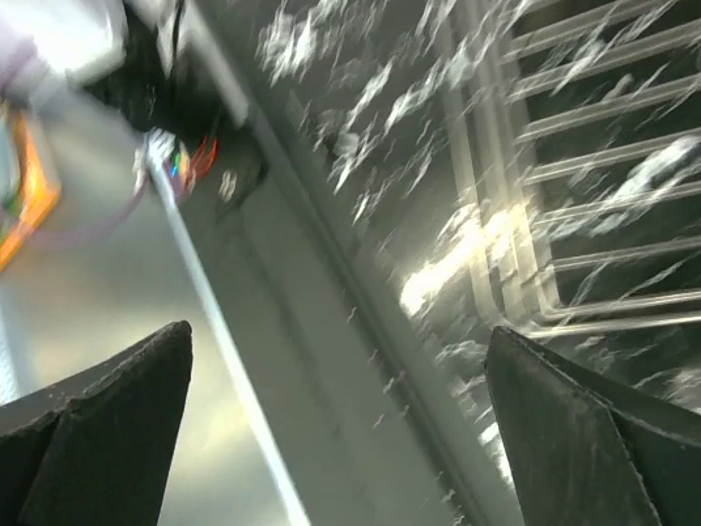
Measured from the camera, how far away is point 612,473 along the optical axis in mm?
79

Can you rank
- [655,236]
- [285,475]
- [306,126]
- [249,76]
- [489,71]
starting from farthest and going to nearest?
[249,76] → [306,126] → [285,475] → [489,71] → [655,236]

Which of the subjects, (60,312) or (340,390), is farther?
(60,312)

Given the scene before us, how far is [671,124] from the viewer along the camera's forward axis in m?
0.316

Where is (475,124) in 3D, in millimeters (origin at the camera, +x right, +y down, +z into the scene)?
(92, -102, 379)

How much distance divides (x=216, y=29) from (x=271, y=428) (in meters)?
0.407

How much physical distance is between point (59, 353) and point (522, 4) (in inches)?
23.44

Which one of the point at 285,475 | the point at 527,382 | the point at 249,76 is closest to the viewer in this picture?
the point at 527,382

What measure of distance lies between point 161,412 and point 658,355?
0.956 feet

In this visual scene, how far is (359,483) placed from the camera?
38.2 cm

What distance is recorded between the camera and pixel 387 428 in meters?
0.378

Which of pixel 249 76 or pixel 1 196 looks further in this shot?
pixel 1 196

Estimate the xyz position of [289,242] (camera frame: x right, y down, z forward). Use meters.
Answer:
(-0.053, -0.018, 0.446)

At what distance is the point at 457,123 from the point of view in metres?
0.387

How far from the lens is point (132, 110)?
417 millimetres

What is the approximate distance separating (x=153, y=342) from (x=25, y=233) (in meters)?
0.659

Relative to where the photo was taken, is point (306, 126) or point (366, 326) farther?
point (306, 126)

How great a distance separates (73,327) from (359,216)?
0.385m

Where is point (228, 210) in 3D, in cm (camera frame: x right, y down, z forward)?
(-11.6, -5.0, 48.5)

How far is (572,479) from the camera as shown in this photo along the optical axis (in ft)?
0.304

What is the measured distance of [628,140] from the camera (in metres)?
0.327

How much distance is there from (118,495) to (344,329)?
31.2 cm

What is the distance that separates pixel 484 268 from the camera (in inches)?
14.23
